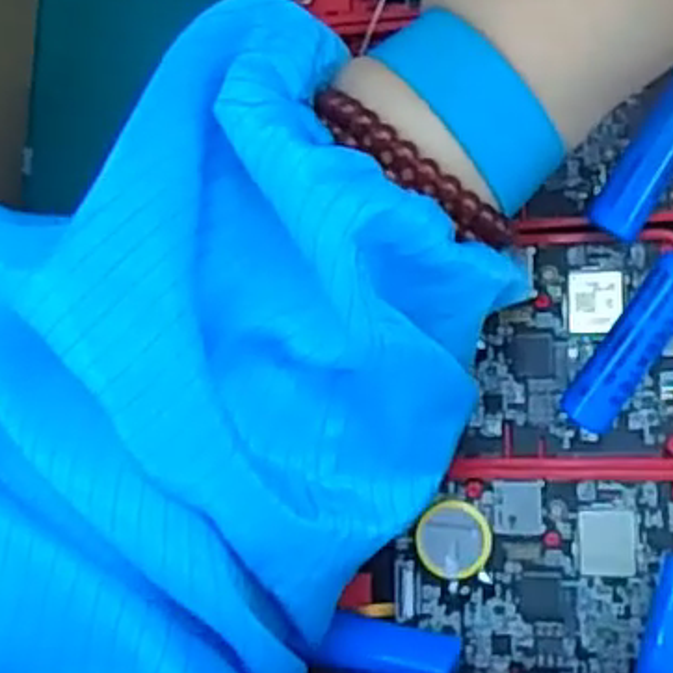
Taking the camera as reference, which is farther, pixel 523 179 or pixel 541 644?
pixel 541 644

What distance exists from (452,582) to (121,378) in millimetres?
122

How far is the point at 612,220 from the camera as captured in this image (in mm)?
280

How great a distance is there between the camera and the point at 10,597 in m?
0.25

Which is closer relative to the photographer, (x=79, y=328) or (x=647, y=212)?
(x=79, y=328)

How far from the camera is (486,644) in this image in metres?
0.31

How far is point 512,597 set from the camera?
0.30m

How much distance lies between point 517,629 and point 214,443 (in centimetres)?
11.7

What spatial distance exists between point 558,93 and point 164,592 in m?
0.14

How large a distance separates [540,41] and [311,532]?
4.58 inches

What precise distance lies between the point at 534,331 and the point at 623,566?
6.5cm

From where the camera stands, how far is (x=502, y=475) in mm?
304

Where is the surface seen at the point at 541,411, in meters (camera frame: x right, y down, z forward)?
(0.056, 0.020, 0.302)

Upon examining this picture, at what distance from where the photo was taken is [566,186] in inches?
11.77

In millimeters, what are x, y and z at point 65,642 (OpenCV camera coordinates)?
(-54, 61, 248)

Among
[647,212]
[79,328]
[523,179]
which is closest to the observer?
[79,328]

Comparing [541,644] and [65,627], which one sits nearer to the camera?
[65,627]

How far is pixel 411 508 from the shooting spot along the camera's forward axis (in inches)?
10.57

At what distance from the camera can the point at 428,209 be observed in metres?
0.23

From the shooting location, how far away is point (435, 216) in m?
0.23

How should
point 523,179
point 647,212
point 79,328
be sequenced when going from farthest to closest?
point 647,212 > point 523,179 > point 79,328

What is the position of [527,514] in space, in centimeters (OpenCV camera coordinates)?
(5.1, 4.7, 30.3)

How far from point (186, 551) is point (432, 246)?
0.08 m
